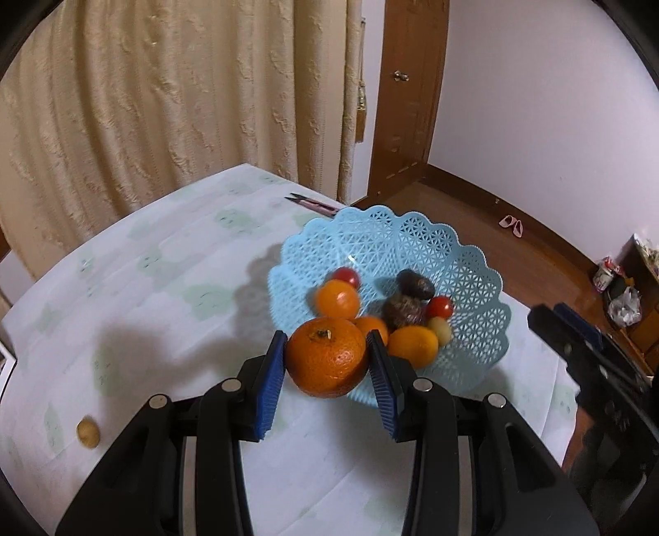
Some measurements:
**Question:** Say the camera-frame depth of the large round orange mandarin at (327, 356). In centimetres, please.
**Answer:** About 9.9 cm

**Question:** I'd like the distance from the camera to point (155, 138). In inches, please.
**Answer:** About 18.1 in

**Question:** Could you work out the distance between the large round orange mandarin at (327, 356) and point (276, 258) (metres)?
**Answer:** About 0.213 m

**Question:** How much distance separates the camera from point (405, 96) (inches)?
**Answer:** About 52.1 in

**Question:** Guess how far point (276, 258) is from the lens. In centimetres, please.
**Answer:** About 29.7 cm

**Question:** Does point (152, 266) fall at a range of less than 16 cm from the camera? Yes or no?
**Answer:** No

